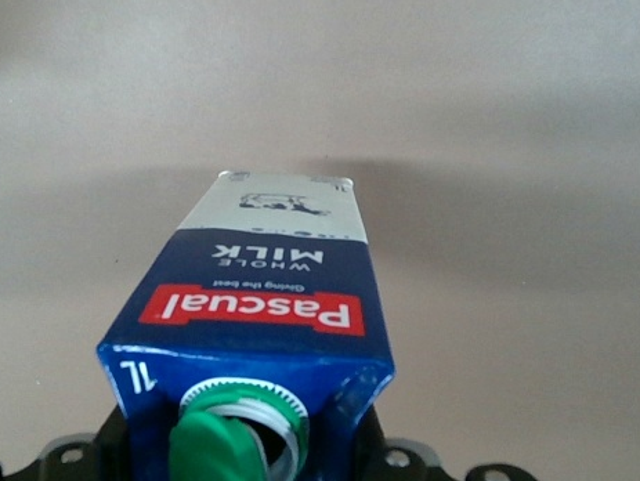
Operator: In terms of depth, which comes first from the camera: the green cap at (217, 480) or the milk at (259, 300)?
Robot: the green cap
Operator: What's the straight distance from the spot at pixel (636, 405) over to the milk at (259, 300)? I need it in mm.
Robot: 485 mm
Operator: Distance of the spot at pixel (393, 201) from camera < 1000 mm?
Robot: yes
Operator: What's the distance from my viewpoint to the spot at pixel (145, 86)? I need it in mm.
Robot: 425 mm
